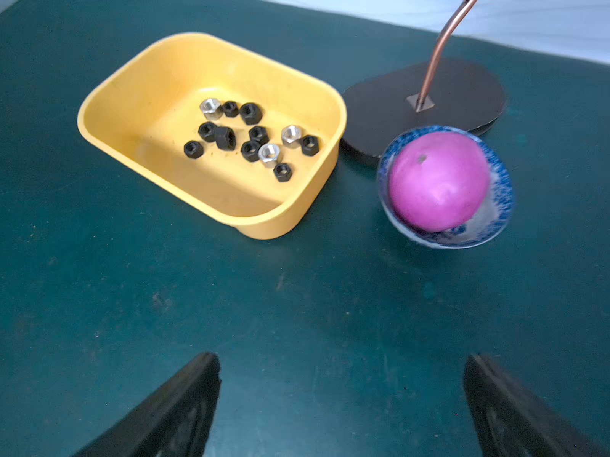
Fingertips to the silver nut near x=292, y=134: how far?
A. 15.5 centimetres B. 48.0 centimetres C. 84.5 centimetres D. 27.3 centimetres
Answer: D
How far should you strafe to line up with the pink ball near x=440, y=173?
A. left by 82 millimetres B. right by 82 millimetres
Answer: B
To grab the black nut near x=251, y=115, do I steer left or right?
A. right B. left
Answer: B
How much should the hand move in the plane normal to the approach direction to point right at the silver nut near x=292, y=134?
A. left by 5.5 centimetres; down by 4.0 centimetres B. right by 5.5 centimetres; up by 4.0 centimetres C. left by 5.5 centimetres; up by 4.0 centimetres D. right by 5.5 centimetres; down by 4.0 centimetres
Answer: C
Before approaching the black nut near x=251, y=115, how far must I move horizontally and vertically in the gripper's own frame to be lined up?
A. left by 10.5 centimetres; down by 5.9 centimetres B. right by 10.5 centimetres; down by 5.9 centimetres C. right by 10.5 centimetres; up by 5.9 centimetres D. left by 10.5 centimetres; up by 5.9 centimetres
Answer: D
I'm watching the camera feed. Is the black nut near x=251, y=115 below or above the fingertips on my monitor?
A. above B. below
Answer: A
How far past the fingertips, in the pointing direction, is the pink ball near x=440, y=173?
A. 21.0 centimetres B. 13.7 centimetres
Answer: B
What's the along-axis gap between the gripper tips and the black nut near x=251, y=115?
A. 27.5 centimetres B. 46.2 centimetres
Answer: A
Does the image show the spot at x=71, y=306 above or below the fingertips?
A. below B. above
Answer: B
